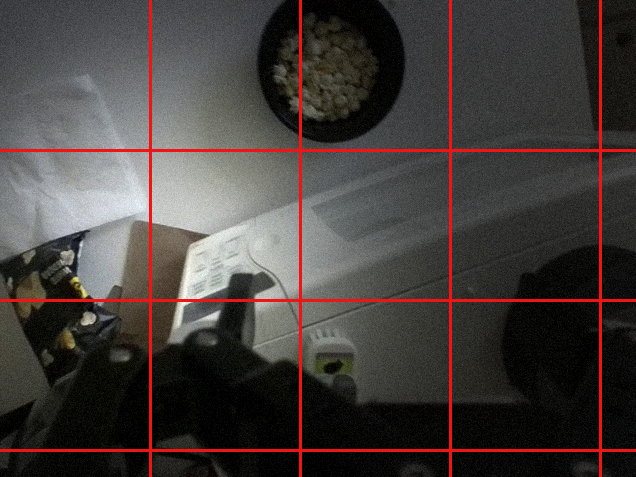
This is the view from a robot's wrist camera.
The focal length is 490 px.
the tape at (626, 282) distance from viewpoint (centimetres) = 37.6
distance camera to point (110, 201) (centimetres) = 61.6
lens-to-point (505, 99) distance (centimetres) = 70.0
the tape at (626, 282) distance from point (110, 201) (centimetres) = 55.9
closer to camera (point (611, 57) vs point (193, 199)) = point (193, 199)
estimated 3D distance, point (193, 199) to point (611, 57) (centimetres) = 102.6
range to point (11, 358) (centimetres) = 64.0
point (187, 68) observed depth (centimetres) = 60.5
